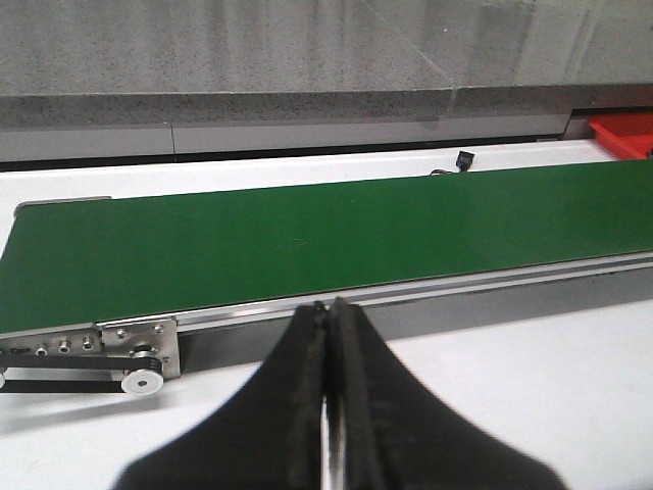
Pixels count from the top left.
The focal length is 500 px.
- Can you tell if pixel [22, 331] is more than 0.6 metres away from the camera? Answer yes or no.
- no
- Please verify whether the lens is less than 0.78 metres from pixel [76, 448]. Answer yes or no.
- yes
- how far away is pixel [431, 323] from pixel [76, 448]
Answer in m.
- 0.301 metres
- which is deeper pixel [431, 323] or pixel [559, 101]
- pixel [559, 101]
- Which is further off, pixel [356, 413] or pixel [29, 110]?
- pixel [29, 110]
- what depth is pixel [174, 409] at
Answer in m.
- 0.377 metres
